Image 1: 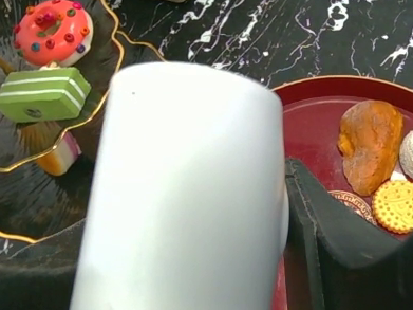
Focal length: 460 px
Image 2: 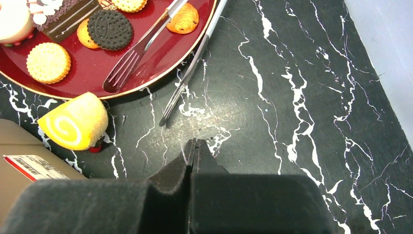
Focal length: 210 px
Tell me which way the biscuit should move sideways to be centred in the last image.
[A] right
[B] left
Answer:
A
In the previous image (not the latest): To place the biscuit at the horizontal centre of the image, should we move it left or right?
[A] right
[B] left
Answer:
B
